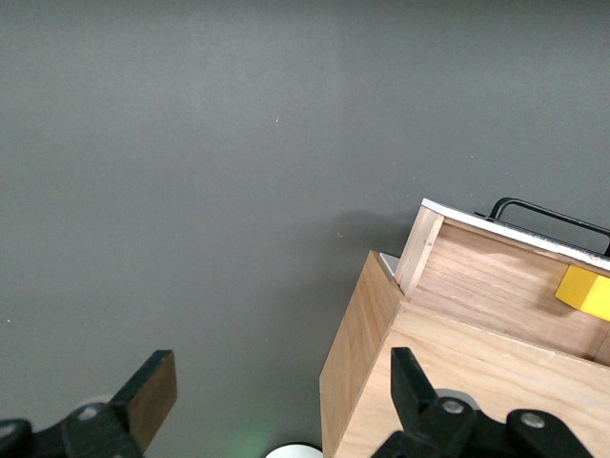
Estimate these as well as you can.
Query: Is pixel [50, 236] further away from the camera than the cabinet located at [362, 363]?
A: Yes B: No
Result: A
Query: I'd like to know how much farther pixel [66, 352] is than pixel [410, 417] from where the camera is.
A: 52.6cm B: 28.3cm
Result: A
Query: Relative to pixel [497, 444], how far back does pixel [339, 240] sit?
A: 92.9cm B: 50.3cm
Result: B
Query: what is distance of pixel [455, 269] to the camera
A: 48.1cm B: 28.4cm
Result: A
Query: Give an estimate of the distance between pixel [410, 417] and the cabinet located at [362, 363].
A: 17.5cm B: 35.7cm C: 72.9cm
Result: B
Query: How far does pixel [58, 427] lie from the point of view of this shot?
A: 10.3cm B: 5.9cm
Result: A
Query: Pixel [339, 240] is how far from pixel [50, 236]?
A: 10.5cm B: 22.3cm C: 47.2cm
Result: C
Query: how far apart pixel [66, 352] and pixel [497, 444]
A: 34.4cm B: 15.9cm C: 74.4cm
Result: C
